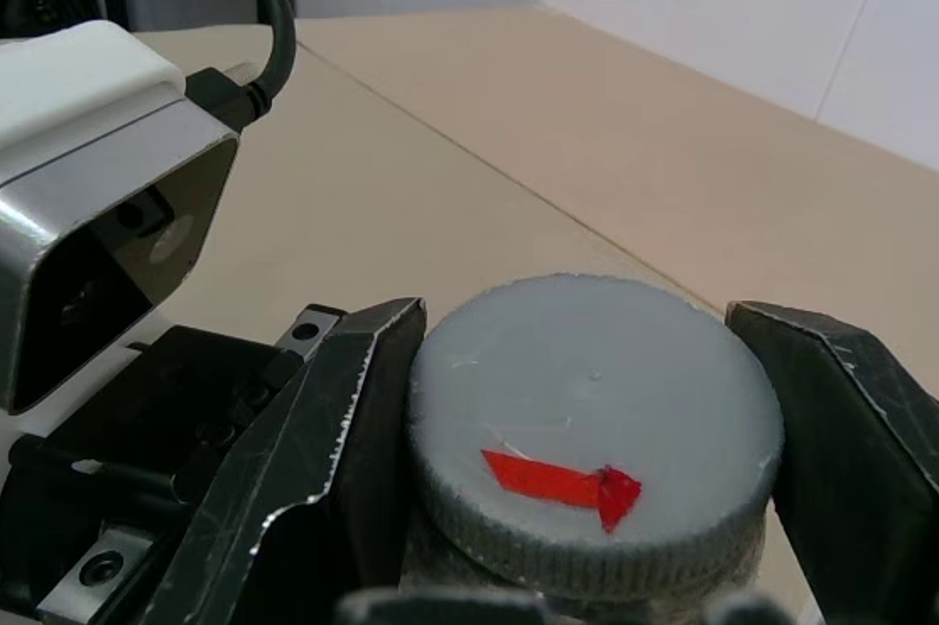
The physical width of the lid comes out to 4.3 cm.
The distance between the camera and the lid comes out to 7.6 cm.
